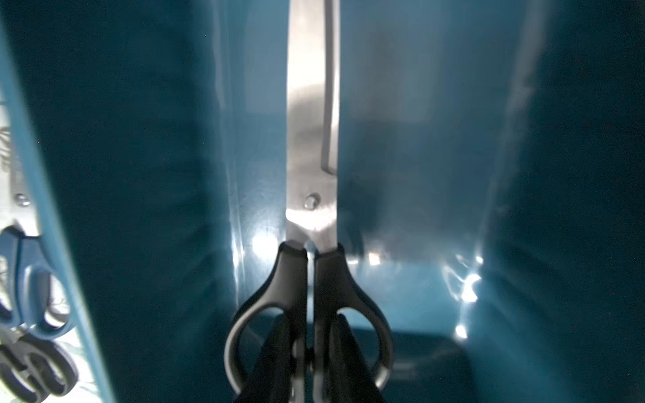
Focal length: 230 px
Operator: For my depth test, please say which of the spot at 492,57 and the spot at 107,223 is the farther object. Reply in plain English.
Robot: Between the spot at 107,223 and the spot at 492,57, the one that lies farther from the camera is the spot at 492,57.
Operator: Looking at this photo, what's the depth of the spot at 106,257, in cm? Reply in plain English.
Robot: From the lens, the spot at 106,257 is about 7 cm away.
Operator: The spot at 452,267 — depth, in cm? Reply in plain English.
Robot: Looking through the camera, the spot at 452,267 is about 12 cm away.
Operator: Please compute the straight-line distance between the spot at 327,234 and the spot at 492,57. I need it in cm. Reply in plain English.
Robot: A straight line from the spot at 327,234 to the spot at 492,57 would be 10 cm long.
